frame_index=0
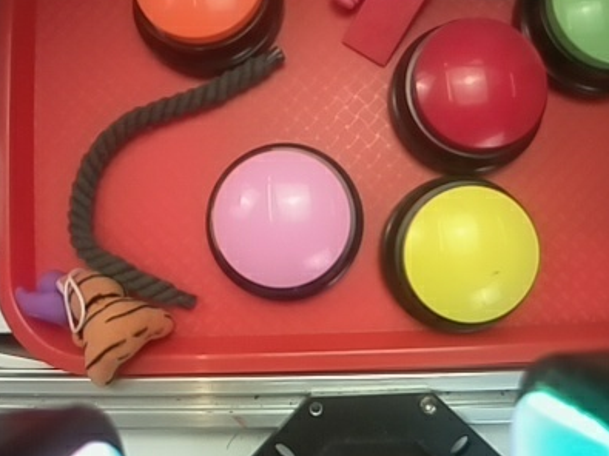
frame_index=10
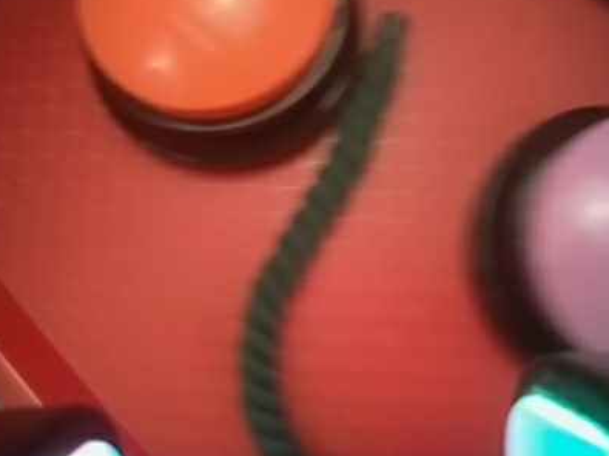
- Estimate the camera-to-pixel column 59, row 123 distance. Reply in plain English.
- Its depth is about 6.5 in.
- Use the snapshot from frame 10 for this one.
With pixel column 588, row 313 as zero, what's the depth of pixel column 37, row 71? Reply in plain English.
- Pixel column 37, row 71 is farther by 1.8 in.
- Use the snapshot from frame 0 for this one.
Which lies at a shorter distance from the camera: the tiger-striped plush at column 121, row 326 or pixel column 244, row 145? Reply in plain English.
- That's the tiger-striped plush at column 121, row 326.
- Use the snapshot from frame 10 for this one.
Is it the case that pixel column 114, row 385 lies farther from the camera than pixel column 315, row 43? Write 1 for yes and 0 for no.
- 1
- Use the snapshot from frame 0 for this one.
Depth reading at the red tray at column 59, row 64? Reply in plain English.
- That's 12.0 in.
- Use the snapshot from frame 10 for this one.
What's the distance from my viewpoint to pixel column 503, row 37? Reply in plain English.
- Depth: 6.3 in.
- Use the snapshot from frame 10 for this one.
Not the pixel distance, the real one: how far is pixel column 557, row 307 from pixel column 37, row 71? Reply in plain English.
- Straight line: 6.8 in.
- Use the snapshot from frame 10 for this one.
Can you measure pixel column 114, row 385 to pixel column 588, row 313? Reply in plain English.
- They're about 5.4 in apart.
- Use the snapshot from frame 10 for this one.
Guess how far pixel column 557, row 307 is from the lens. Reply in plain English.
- 4.9 in from the camera.
